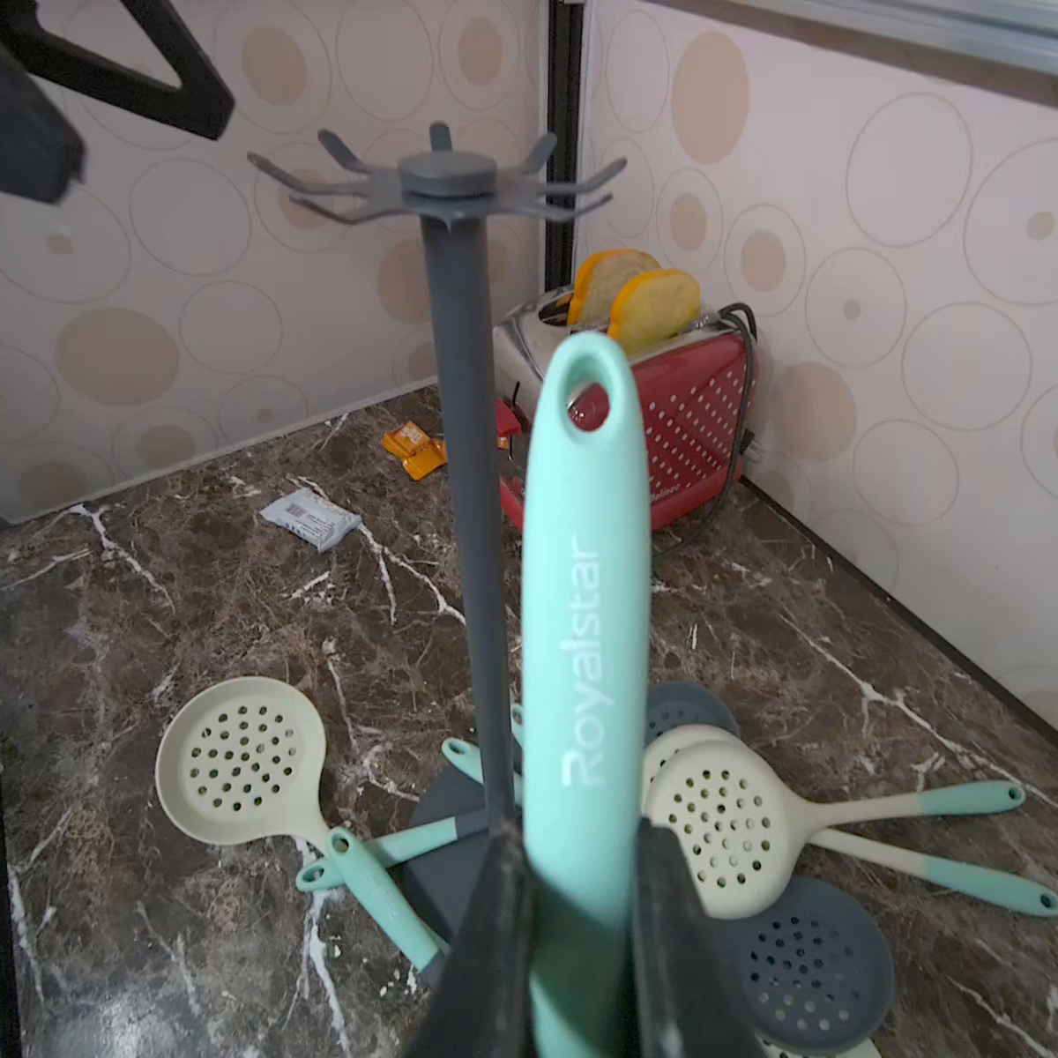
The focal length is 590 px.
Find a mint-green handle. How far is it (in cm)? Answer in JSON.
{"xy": [588, 472], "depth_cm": 9.3}
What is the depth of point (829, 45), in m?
0.49
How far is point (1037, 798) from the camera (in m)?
0.48
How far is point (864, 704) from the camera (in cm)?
52.1
